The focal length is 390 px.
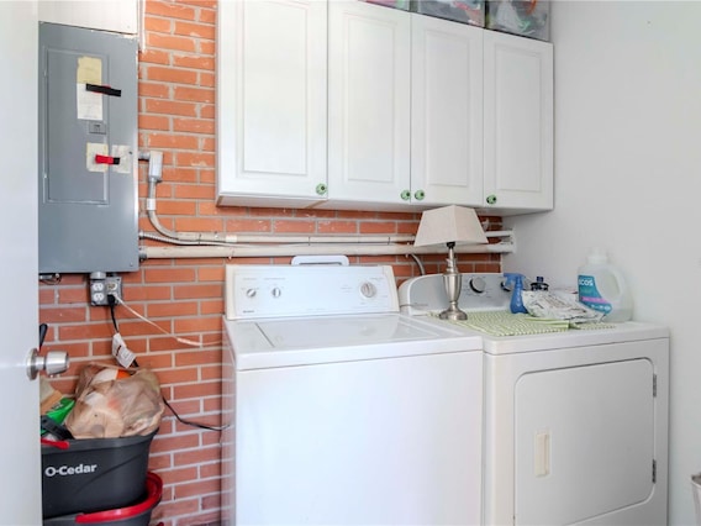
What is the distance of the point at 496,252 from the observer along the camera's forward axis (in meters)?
2.16

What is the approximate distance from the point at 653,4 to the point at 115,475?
8.30 feet

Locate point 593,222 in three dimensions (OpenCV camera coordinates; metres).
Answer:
(1.06, -0.17, 1.70)

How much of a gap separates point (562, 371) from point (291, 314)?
983mm

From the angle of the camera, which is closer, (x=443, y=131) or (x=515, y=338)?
(x=515, y=338)

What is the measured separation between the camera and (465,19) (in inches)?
67.9

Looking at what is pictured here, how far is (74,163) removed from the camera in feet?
4.66

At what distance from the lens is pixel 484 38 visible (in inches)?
69.2

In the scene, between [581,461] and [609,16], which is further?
[609,16]

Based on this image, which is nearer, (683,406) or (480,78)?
(683,406)

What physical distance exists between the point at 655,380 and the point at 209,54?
7.00 ft

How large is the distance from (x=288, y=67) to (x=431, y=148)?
672 mm

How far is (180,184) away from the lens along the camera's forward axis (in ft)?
5.28

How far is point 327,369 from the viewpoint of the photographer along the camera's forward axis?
3.42 feet

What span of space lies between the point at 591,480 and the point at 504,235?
1228mm

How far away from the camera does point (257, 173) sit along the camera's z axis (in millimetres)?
1458

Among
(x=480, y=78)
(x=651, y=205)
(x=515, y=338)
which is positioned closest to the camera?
(x=515, y=338)

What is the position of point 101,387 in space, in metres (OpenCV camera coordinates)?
(-0.84, 0.42, 1.31)

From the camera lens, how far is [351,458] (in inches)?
41.6

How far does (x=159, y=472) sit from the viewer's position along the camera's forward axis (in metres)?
1.58

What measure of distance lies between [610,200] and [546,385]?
898 millimetres

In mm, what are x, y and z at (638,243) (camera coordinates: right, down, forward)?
(1116, -74, 1516)

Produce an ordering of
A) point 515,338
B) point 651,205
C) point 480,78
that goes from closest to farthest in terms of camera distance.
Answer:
point 515,338
point 651,205
point 480,78
